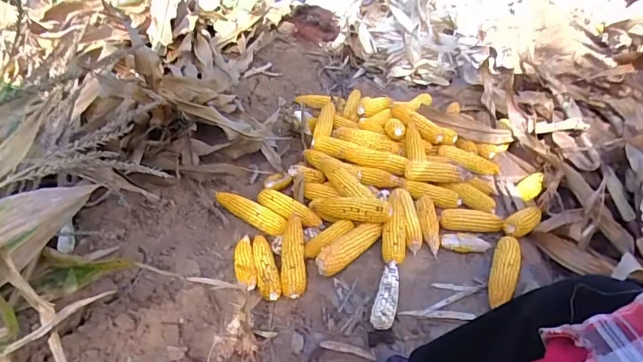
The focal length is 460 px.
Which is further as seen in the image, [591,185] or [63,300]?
[591,185]

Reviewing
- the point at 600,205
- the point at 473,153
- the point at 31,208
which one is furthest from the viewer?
the point at 473,153

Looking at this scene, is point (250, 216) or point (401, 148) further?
point (401, 148)

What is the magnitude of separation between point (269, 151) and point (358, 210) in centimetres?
31.0

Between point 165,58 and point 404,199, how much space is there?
3.047 feet

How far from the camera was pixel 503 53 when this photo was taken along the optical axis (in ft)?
7.176

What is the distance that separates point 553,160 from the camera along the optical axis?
4.401 ft

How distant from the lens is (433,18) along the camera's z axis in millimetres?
2051

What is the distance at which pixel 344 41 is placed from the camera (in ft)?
6.586

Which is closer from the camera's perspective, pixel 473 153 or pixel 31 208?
pixel 31 208

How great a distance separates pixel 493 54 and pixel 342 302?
171.7 centimetres

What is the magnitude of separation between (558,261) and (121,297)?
0.916 meters

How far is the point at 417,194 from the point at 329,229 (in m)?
0.269

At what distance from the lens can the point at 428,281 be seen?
1.026 m

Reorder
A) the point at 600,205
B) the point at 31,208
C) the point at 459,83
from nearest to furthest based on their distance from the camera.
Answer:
the point at 31,208
the point at 600,205
the point at 459,83

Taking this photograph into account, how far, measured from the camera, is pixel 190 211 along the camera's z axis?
111.5cm

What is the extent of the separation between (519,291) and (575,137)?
0.604 meters

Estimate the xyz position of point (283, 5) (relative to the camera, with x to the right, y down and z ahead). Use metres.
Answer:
(-0.191, -0.871, 2.264)

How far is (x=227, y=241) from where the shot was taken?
3.498 feet

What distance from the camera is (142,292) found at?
0.908 m

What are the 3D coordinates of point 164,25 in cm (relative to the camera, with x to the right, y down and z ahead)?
(-55.8, -55.1, 160.9)

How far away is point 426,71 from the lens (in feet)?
6.187

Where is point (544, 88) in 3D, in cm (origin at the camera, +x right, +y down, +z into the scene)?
(78.9, -32.8, 164.7)
